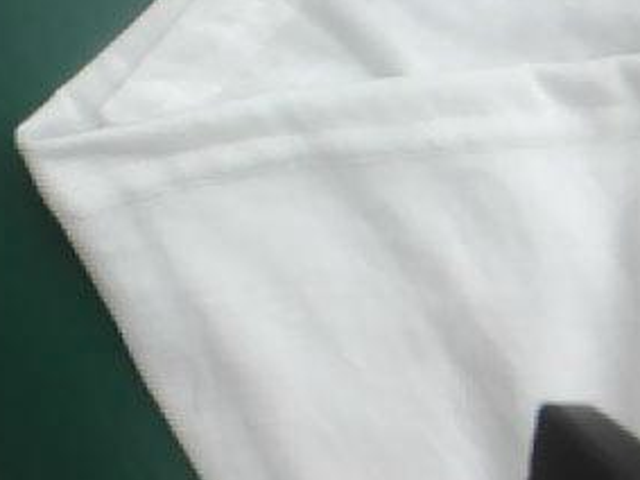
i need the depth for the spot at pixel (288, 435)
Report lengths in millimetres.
Along the camera's viewing axis, the spot at pixel (288, 435) is 264 mm out.
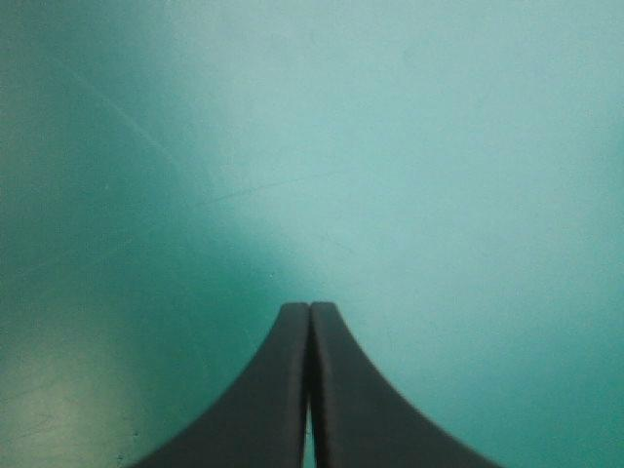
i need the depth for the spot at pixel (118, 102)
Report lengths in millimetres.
Along the camera's viewing axis, the spot at pixel (118, 102) is 269 mm out.
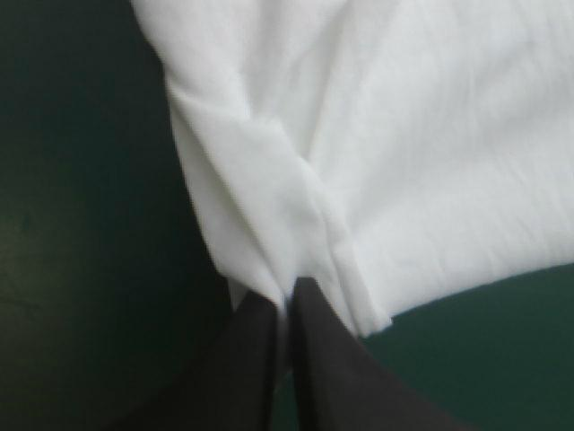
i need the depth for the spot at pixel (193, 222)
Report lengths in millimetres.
Along the camera's viewing axis, the spot at pixel (193, 222) is 140 mm out.
